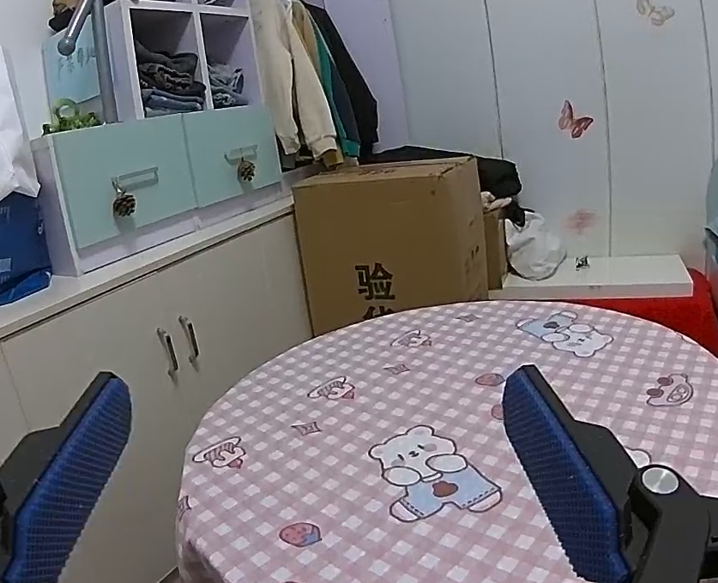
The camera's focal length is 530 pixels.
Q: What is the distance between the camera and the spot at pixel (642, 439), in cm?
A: 41.2 cm
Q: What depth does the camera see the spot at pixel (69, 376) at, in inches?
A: 33.3 in
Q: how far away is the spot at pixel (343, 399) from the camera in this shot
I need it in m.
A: 0.573 m
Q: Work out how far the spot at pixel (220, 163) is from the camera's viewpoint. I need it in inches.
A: 52.0 in
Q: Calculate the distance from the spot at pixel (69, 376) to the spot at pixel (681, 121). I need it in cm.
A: 192.5 cm
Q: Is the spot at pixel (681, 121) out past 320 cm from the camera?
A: no
